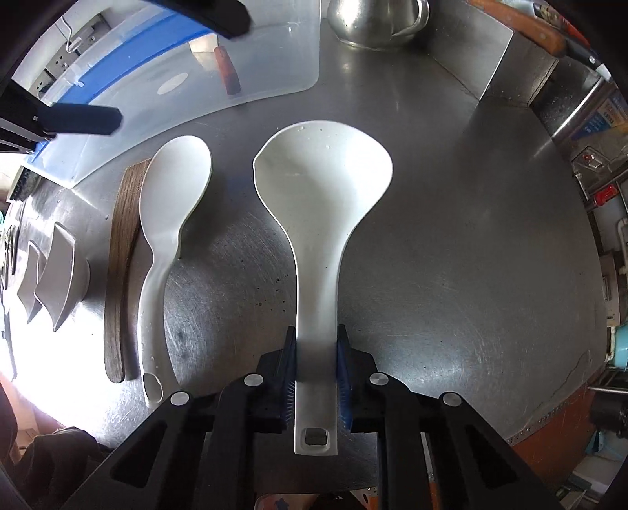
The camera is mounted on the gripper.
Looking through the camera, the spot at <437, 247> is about 13.8 cm away.
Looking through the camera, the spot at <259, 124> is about 16.5 cm away.
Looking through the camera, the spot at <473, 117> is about 15.9 cm away.
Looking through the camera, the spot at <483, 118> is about 15.9 cm away.
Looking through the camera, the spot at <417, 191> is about 14.6 cm away.
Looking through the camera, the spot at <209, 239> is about 15.0 cm away.
